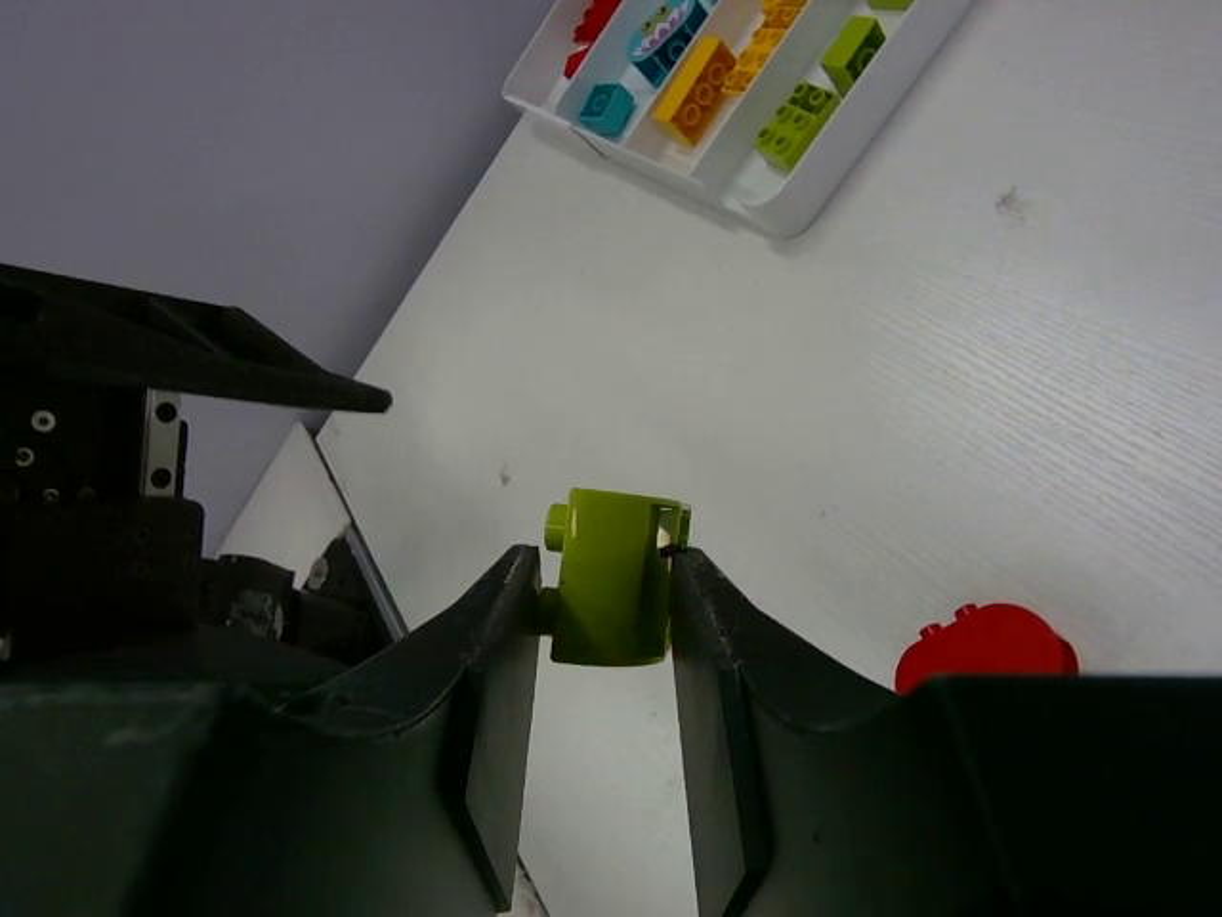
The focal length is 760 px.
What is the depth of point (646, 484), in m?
0.46
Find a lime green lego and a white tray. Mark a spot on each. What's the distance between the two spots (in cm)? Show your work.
Lime green lego: pixel (608, 602), depth: about 13.5 cm
White tray: pixel (722, 172), depth: about 48.4 cm
Offset across the image: about 22.2 cm
Depth offset = 48.4 - 13.5 = 34.9 cm
Total distance = sqrt(offset across the image^2 + depth offset^2) = sqrt(22.2^2 + 34.9^2) = 41.4 cm
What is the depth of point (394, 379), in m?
0.70
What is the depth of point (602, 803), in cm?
40.3
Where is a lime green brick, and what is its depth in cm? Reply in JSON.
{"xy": [791, 132], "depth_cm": 44.3}
